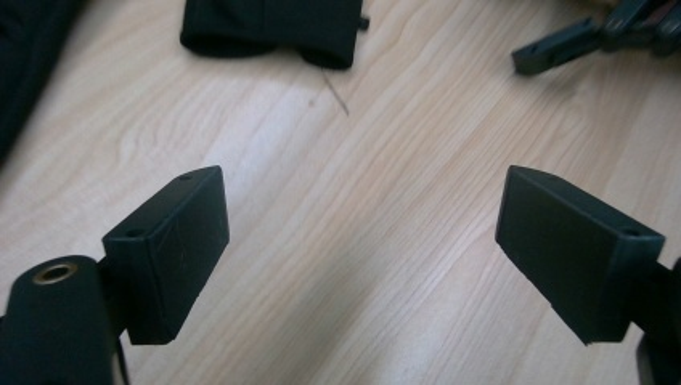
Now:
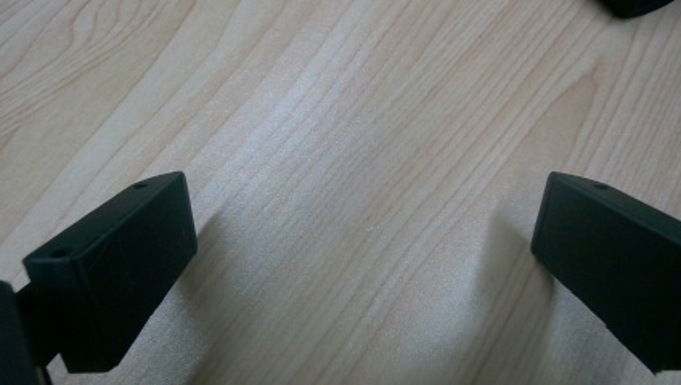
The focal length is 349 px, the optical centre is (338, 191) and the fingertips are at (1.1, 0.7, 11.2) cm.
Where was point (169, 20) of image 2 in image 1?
[197, 147]
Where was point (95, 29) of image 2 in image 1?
[137, 149]
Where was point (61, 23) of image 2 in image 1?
[110, 141]
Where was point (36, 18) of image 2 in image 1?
[87, 136]
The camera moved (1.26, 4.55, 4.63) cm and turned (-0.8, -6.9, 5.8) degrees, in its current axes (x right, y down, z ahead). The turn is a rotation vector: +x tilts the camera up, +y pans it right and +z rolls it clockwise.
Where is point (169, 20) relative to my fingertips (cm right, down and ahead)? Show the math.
In image 1: (197, 147)
Lens distortion: small
Without the rotation = (197, 147) rotated by (0.8, 6.9, -5.8) degrees = (240, 156)
Disparity in y = 156 - 20 = 136 px
Pixels from centre = 156 - 191 = -35 px
Depth = (focal length * move down - pixels from centre * move ahead) / disparity = (349 * 4.55 - (-35) * 4.63) / 136 = (1587.95 - (-162.05)) / 136 = 1750 / 136 = 12.9 cm
Right of the camera = (x - centre x) * depth / focal length = (169 - 338) * 12.9 / 349 = -6.2 cm
Down from the camera = (y - centre y) * depth / focal length = (20 - 191) * 12.9 / 349 = -6.3 cm
From the fingertips = (right, down, depth) - fingertips = (-6.2, -6.3, 12.9) - (1.1, 0.7, 11.2) = (-7.3, -7.0, 1.7) cm
Would closing now pinch that exact spot? no
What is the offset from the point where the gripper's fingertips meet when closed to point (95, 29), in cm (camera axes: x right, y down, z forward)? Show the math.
In image 1: (137, 149)
Lens distortion: small
Without the rotation = (137, 149) rotated by (0.8, 6.9, -5.8) degrees = (186, 164)
Disparity in y = 164 - 29 = 135 px
Pixels from centre = 164 - 191 = -27 px
Depth = (focal length * move down - pixels from centre * move ahead) / disparity = (349 * 4.55 - (-27) * 4.63) / 135 = (1587.95 - (-125.01)) / 135 = 1712.96 / 135 = 12.7 cm
Right of the camera ≈ -9.0 cm
Down from the camera ≈ -6.0 cm
From the fingertips = (right, down, depth) - fingertips = (-9.0, -6.0, 12.7) - (1.1, 0.7, 11.2) = (-10.1, -6.7, 1.5) cm
Would closing now pinch that exact spot? no
